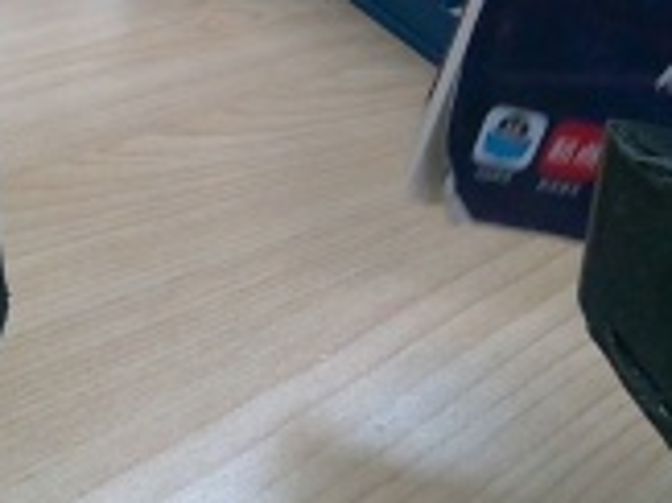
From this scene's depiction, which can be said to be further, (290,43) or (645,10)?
(290,43)

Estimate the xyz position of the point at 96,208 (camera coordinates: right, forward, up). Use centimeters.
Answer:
(-7.4, 27.1, 1.3)

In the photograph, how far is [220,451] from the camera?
22.3 centimetres

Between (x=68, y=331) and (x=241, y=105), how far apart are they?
124 mm

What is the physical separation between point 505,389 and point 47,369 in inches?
4.96

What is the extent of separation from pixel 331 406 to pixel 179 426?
1.64 inches

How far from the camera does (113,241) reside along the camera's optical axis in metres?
0.26

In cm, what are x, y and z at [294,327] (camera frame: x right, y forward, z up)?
(-1.2, 25.7, -2.1)

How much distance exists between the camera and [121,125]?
0.30m

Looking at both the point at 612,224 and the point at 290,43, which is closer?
the point at 612,224

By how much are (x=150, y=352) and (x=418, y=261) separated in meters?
0.09

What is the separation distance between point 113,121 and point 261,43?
8.4 cm

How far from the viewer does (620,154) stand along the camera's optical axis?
10.3cm

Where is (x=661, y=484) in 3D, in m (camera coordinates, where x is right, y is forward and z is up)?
(0.085, 0.250, -0.061)

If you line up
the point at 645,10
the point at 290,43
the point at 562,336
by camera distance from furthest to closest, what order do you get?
the point at 290,43 > the point at 562,336 > the point at 645,10

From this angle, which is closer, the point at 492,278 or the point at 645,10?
the point at 645,10

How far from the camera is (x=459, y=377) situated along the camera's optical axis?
10.22 inches

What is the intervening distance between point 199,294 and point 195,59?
12.2cm

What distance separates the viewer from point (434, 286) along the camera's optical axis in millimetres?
283

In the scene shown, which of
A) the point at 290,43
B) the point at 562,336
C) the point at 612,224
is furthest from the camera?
the point at 290,43

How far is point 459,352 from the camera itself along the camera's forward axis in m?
0.27

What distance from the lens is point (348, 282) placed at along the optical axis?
275 millimetres

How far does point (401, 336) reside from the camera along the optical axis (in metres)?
0.27
